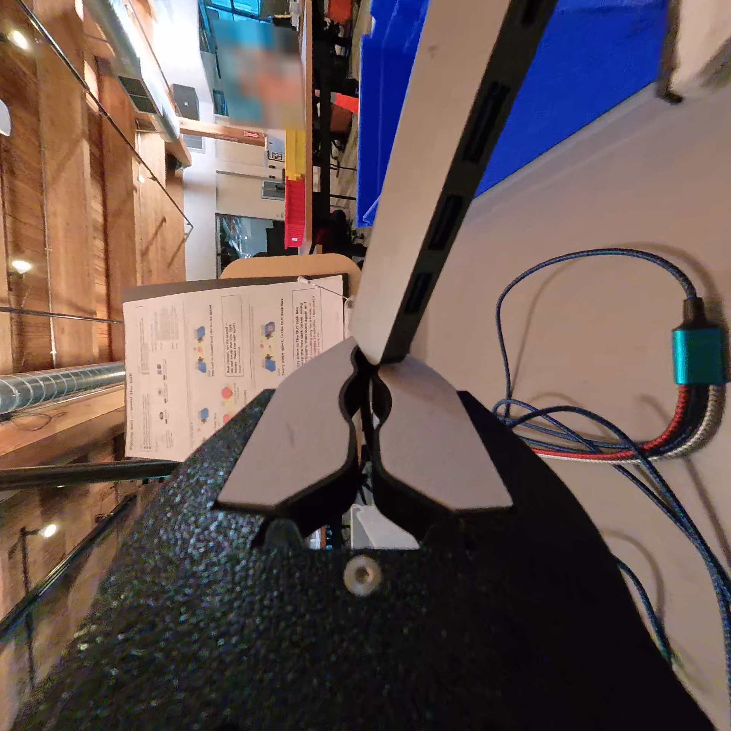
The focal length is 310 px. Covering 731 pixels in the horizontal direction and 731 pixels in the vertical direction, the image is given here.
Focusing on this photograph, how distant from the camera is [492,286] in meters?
0.29

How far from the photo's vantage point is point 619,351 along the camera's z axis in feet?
0.59

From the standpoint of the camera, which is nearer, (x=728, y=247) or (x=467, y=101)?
(x=467, y=101)

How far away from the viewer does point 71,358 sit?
359.7cm

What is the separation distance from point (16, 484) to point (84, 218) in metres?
4.26

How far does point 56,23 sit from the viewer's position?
329.6 centimetres

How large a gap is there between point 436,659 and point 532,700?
1.2 centimetres

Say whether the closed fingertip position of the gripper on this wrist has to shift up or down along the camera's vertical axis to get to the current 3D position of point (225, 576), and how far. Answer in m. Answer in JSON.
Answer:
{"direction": "down", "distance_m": 0.044}

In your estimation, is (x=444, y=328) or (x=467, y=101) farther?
(x=444, y=328)

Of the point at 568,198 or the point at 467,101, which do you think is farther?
the point at 568,198

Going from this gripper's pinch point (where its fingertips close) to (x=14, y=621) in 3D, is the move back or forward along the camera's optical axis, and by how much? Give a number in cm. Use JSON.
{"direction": "forward", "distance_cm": 237.4}

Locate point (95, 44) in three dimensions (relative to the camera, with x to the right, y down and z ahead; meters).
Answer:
(-3.479, -4.136, 3.950)

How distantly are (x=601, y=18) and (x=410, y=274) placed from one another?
0.485 ft

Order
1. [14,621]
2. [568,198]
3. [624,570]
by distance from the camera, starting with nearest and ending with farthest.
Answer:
[624,570], [568,198], [14,621]

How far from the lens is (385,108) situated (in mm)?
368

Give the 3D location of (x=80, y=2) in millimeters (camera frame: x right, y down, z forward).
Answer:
(-3245, -4128, 3488)

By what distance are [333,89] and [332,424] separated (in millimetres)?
2565

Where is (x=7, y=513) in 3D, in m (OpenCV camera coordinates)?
(-3.386, 1.395, 2.900)

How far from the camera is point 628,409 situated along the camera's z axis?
176mm

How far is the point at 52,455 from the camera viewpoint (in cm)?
268.2

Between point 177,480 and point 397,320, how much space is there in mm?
67

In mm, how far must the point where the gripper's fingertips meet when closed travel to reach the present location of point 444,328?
258

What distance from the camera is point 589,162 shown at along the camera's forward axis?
0.650 ft

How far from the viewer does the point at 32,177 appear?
127.74 inches

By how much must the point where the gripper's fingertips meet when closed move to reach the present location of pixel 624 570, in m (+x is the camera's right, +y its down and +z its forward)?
(0.139, 0.120, 0.021)

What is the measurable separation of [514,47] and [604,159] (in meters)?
0.19

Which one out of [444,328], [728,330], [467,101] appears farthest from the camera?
[444,328]
